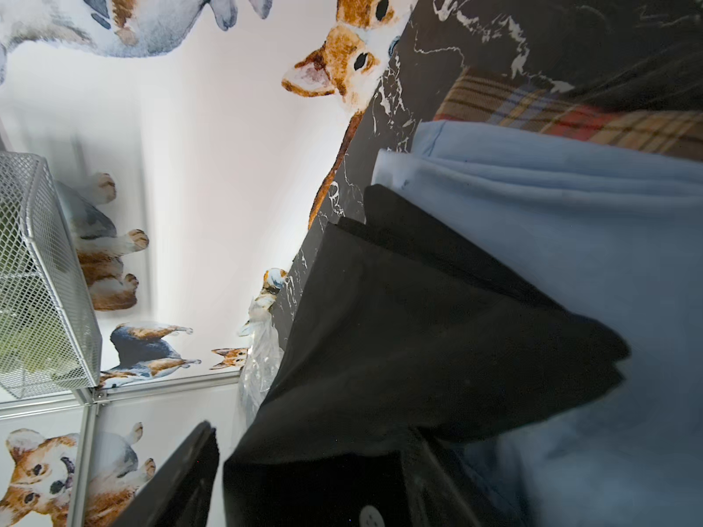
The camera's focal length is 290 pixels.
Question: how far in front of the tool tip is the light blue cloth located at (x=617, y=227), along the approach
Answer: 27 millimeters

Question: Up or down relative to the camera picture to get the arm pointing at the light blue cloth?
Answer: Up

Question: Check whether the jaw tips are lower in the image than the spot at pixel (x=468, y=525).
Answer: No

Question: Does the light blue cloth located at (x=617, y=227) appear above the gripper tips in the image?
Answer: Yes

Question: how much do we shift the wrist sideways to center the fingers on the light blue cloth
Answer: Right: 97 millimeters

